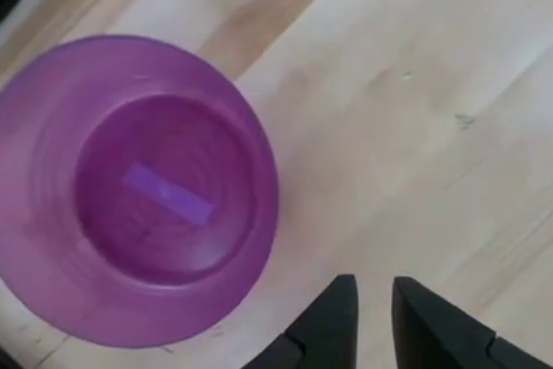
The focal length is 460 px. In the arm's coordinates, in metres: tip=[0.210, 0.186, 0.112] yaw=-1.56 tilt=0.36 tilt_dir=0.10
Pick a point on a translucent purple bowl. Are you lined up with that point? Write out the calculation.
Translucent purple bowl: pixel (123, 190)
Going straight down, the gripper lands at: (363, 266)
Error right in the picture ≈ -0.121 m
Error up in the picture ≈ 0.037 m
Picture right, in the arm's axes = (cos(yaw), sin(yaw)) = (cos(-1.56), sin(-1.56)) = (0.011, -1.000)
Picture up, in the arm's axes = (-sin(yaw), cos(yaw)) = (1.000, 0.011)
Move = error right × picture right + error up × picture up = -0.121 × (0.011, -1.000) + 0.037 × (1.000, 0.011) = (0.036, 0.121) m
Goal = tip + move = (0.210, 0.186) + (0.036, 0.121) = (0.246, 0.307) m
Length of the move = √(0.036² + 0.121²) = 0.126 m
Lined up (within 0.02 m)? 0.126 ≥ 0.02, so no
